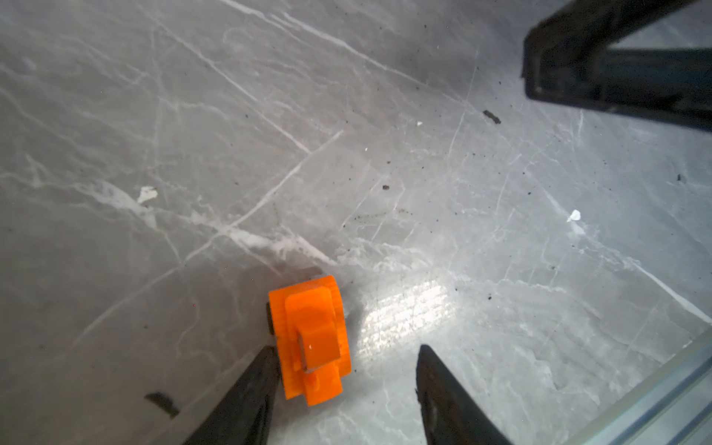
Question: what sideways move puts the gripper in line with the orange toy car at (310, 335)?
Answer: About 1.2 centimetres to the left, I think.

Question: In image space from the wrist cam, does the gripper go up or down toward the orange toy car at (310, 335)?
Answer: It has to go up to point at the orange toy car at (310, 335).

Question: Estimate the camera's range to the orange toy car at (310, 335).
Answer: 8.6 centimetres or so.

